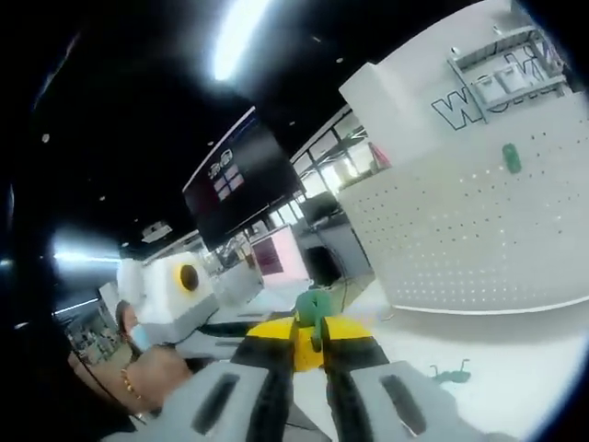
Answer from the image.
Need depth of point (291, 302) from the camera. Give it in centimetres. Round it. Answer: 66 cm.
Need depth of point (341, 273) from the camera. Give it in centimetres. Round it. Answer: 270 cm.
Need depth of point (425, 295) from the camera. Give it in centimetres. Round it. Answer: 39 cm.
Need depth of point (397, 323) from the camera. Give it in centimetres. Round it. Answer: 43 cm.
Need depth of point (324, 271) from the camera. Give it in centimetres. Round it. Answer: 272 cm.
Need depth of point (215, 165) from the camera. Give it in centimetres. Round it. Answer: 69 cm.
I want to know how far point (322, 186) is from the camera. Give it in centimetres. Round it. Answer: 492 cm.
